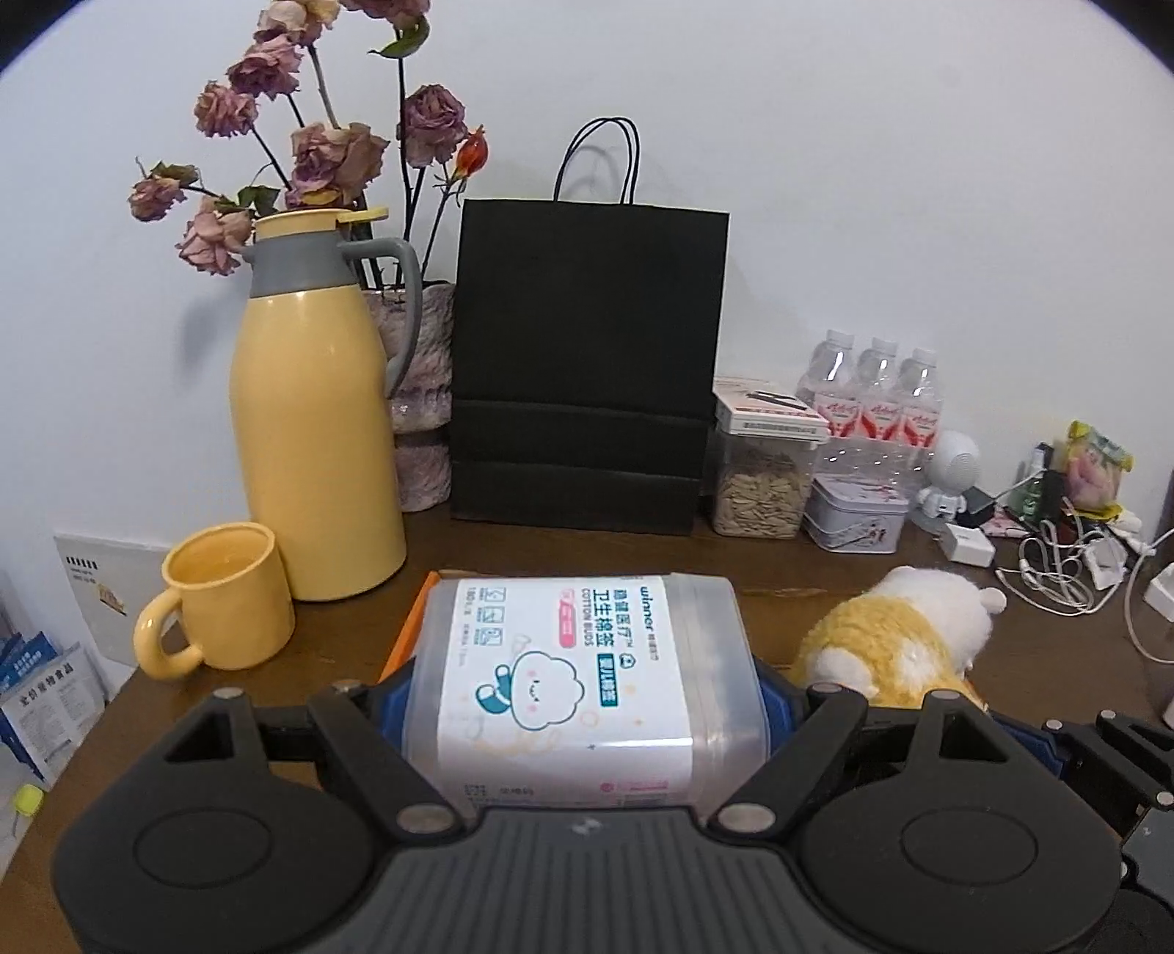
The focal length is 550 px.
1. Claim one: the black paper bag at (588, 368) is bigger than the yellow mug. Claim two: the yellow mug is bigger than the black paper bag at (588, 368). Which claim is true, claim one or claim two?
claim one
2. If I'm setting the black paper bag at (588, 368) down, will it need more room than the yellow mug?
yes
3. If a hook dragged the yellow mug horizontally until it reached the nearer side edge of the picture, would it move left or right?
left
